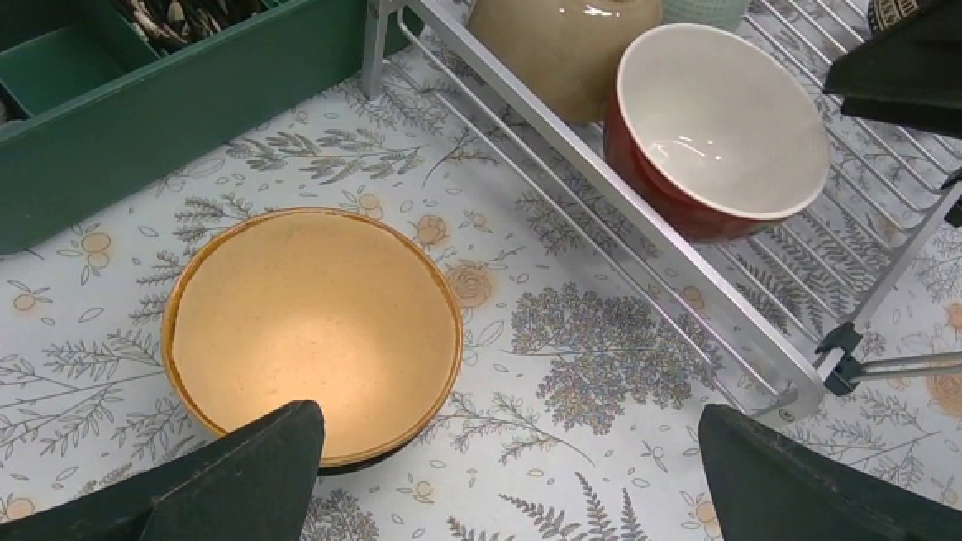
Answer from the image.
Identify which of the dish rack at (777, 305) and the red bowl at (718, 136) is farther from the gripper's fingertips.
The dish rack
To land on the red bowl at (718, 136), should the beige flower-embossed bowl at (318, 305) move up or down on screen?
Up
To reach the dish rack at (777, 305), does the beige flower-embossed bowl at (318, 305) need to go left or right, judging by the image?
Right
